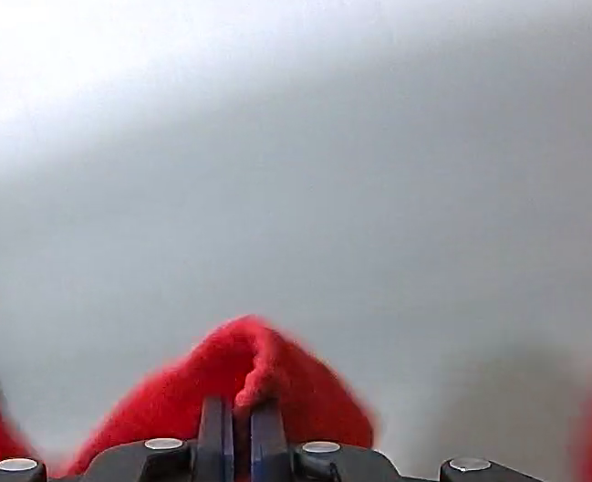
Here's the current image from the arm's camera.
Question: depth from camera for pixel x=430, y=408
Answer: 24.9 inches

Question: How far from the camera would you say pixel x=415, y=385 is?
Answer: 25.2 inches

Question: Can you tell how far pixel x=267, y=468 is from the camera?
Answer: 3.7 inches

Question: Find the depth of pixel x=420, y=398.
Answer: 25.1 inches

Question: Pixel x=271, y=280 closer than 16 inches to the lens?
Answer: nope

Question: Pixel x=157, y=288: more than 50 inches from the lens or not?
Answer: nope

